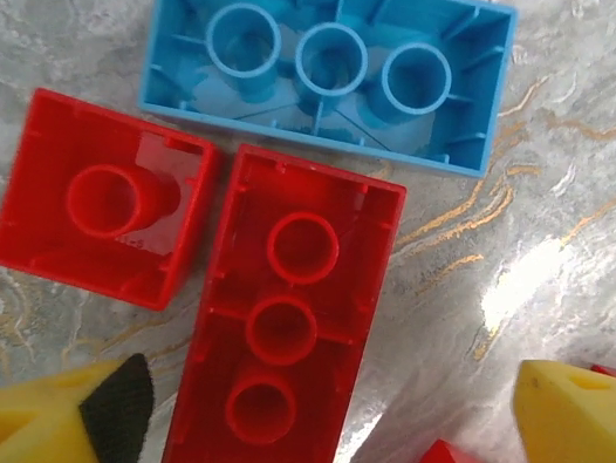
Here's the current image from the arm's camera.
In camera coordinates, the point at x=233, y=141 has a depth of 10.4cm.
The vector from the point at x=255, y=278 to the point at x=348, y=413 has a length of 4.1cm.
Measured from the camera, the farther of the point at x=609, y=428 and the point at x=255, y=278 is the point at x=255, y=278.
